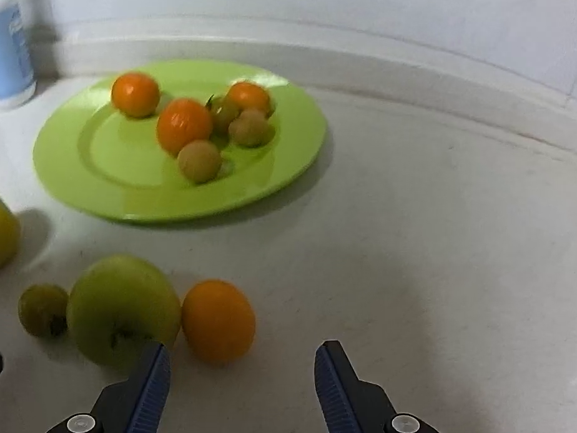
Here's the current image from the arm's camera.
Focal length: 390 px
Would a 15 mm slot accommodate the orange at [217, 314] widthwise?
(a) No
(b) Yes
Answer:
(a) No
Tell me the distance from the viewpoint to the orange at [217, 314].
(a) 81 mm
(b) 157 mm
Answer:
(b) 157 mm
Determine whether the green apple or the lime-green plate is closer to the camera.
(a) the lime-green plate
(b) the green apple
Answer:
(b) the green apple
